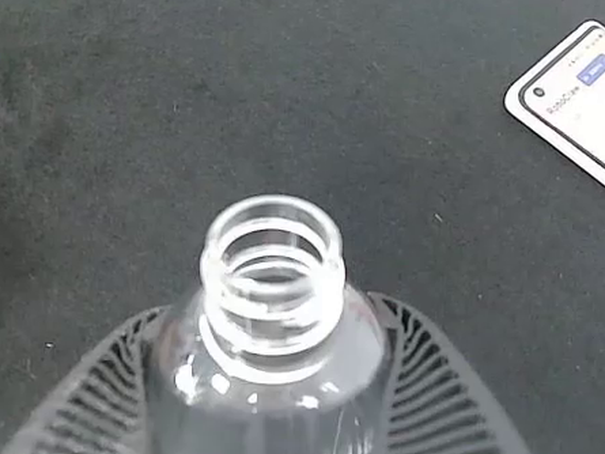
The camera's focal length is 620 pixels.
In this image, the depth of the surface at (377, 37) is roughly 10.9in.
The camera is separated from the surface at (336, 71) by 10.4in.
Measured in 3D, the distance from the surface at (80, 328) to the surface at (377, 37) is 6.9in.
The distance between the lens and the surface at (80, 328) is 8.2in.
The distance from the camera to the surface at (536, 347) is 8.8in.
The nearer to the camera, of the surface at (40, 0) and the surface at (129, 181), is the surface at (129, 181).
